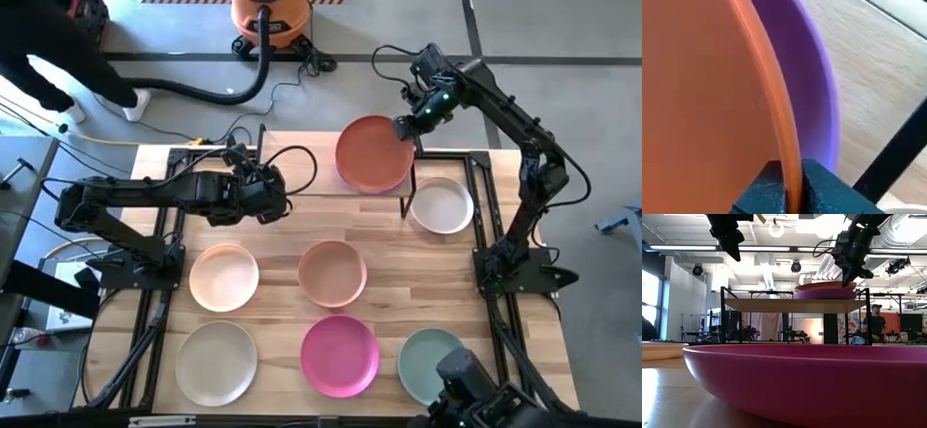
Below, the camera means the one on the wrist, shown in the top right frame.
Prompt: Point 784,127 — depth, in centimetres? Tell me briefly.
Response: That's 8.8 cm.

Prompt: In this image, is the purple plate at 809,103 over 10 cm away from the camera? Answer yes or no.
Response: yes

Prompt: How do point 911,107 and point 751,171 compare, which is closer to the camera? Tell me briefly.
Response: Pretty sure it's point 751,171.

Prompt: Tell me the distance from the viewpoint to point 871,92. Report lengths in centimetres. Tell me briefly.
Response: It's about 17.2 cm away.

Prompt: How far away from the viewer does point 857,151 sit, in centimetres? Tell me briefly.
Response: About 17.5 cm.

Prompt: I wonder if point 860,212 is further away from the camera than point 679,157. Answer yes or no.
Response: no

